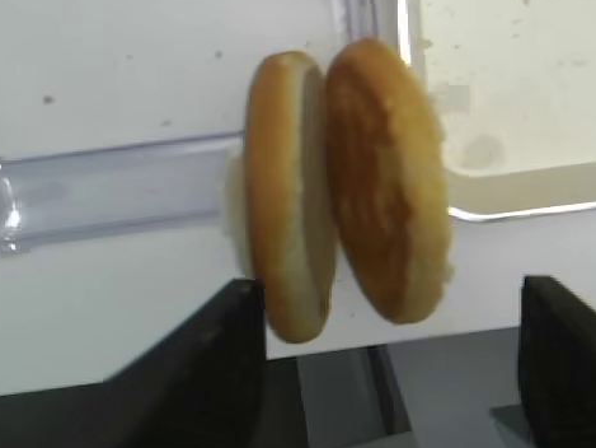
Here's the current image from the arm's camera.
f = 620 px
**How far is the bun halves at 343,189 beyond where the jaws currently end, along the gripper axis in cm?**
9.0

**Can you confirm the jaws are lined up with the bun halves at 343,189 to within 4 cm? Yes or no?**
Yes.

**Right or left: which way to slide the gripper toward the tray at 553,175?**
right

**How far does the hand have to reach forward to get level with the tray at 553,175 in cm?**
12.9

